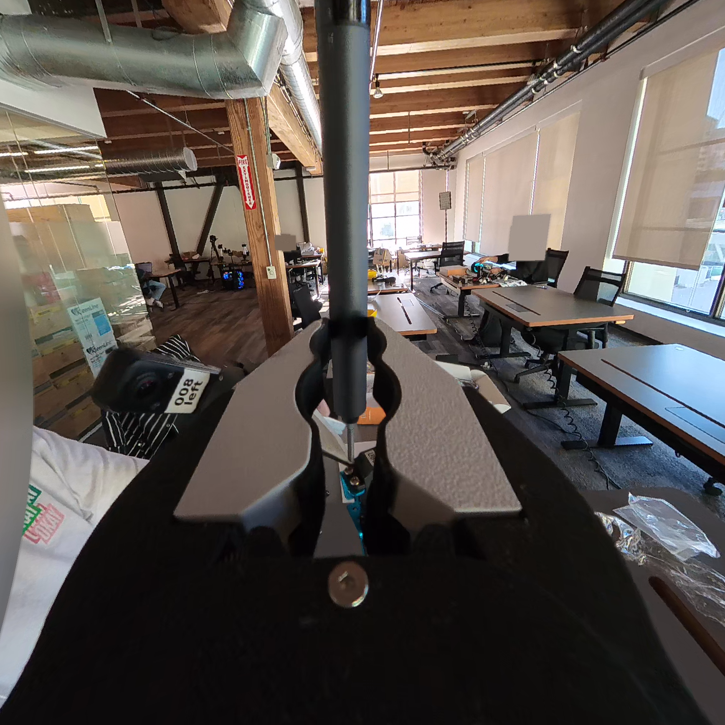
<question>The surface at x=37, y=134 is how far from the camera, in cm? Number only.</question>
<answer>242.0</answer>
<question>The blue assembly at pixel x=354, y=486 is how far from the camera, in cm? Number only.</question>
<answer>20.5</answer>
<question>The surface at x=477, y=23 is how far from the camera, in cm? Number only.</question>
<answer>325.5</answer>
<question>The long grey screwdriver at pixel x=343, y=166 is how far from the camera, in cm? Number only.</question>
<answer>10.9</answer>
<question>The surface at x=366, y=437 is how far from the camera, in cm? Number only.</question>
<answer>142.3</answer>
